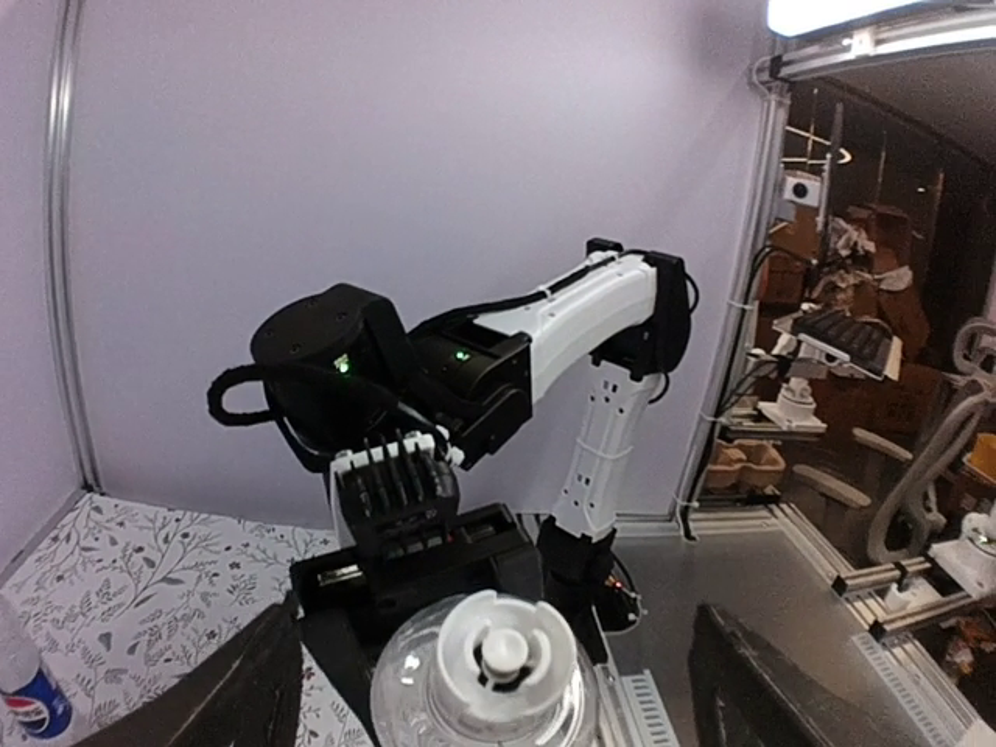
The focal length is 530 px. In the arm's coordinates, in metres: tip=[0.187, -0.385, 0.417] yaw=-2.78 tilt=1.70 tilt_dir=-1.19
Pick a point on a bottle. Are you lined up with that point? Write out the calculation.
Bottle: at (486, 668)
Going straight down, the gripper lands at: (488, 671)
Offset right in the picture ≈ -0.001 m
Offset up in the picture ≈ 0.001 m
Picture right, in the arm's axes = (cos(yaw), sin(yaw)) = (cos(-2.78), sin(-2.78)) = (-0.935, -0.354)
Picture up, in the arm's axes = (-sin(yaw), cos(yaw)) = (0.354, -0.935)
Move = offset right × picture right + offset up × picture up = -0.001 × (-0.935, -0.354) + 0.001 × (0.354, -0.935) = (0.001, -0.001) m
Target = tip + move = (0.187, -0.385) + (0.001, -0.001) = (0.188, -0.386) m
Distance to move = √(0.001² + (-0.001)²) = 0.001 m
Lined up (within 0.02 m)? 0.001 < 0.02, so yes
